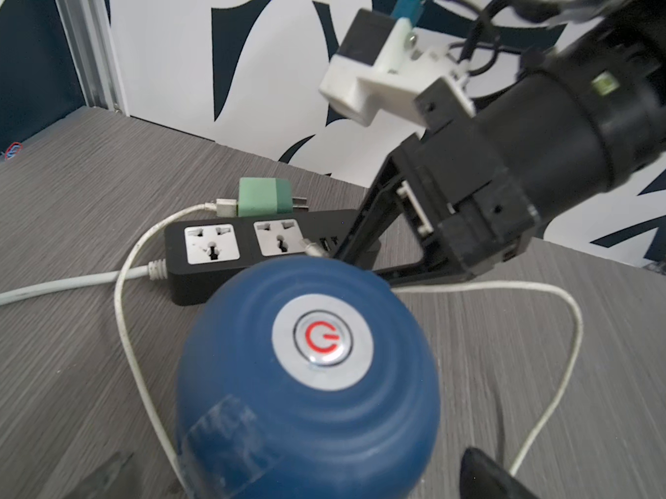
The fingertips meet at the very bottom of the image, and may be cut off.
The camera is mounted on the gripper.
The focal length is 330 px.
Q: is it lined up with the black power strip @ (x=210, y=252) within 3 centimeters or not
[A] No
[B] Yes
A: A
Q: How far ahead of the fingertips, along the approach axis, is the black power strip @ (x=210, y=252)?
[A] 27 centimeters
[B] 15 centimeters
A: B
